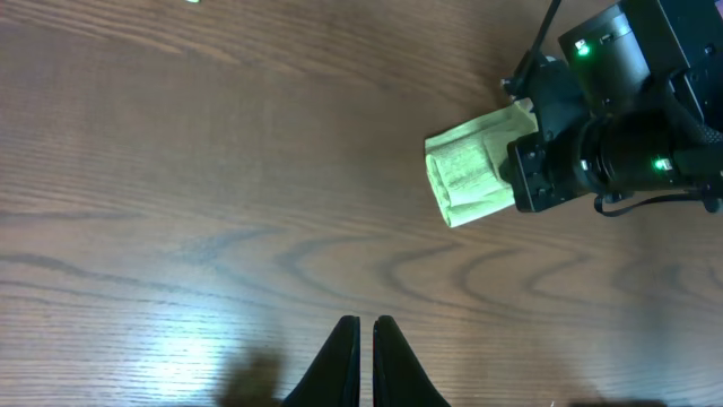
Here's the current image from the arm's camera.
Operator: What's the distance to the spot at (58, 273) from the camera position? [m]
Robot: It's roughly 0.360 m from the lens.
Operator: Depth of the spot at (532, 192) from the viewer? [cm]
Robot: I'd say 31.2 cm.
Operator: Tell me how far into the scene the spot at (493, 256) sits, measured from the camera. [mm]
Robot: The camera is 463 mm from the spot at (493, 256).
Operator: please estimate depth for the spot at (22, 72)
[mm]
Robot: 368 mm or so.
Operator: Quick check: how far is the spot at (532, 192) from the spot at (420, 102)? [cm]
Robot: Roughly 20.3 cm in a straight line.
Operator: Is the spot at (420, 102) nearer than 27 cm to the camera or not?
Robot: no
